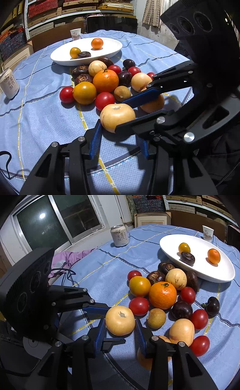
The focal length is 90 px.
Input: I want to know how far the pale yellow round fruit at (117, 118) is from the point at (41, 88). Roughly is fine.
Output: roughly 209mm
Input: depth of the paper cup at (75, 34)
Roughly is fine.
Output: roughly 415mm
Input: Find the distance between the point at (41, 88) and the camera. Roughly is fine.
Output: roughly 170mm
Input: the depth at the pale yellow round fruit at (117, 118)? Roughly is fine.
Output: roughly 98mm
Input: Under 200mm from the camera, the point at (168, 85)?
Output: yes
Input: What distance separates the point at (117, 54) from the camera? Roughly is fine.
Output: roughly 293mm
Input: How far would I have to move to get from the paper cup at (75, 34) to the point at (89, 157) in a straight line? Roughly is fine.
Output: roughly 614mm
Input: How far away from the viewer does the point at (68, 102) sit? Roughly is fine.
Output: roughly 140mm
